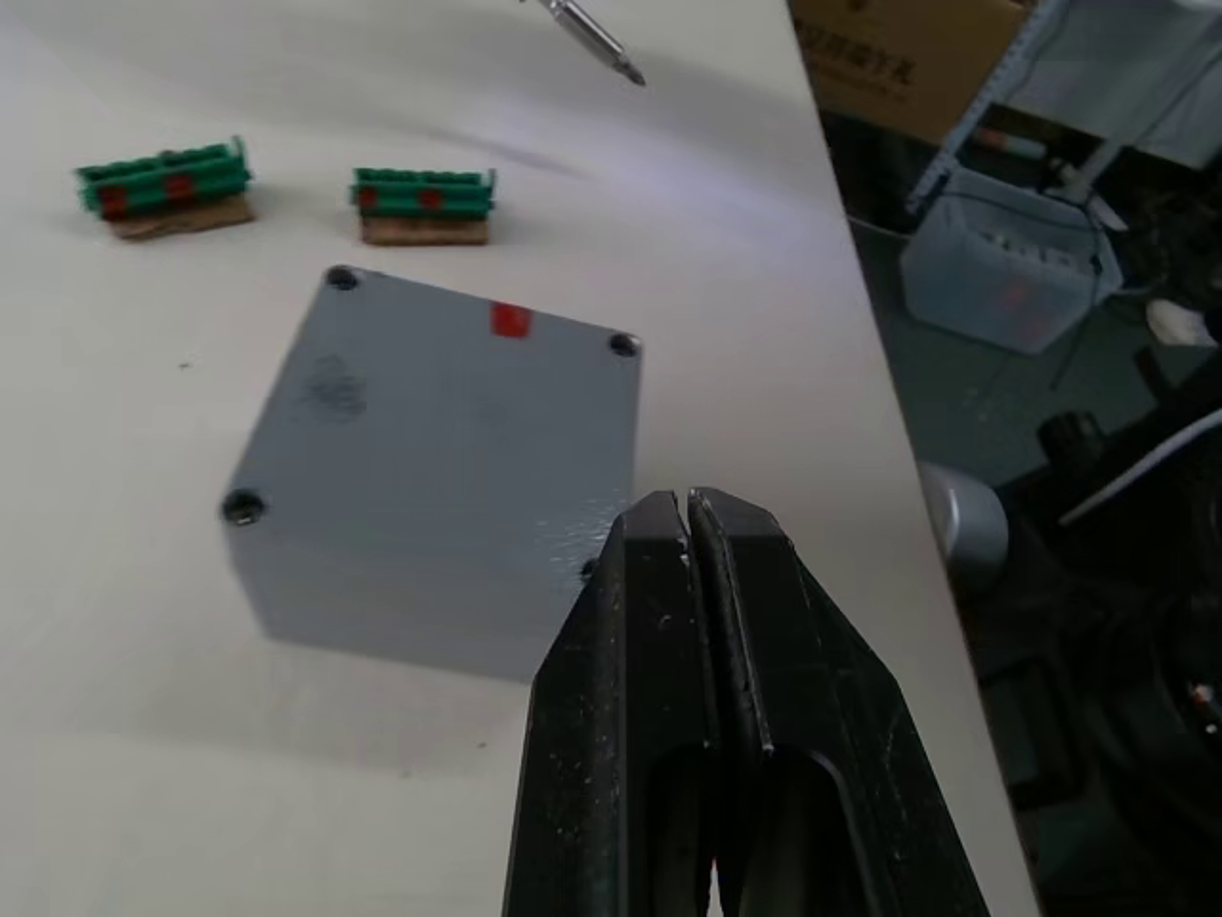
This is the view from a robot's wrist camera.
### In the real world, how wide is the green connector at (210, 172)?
15 mm

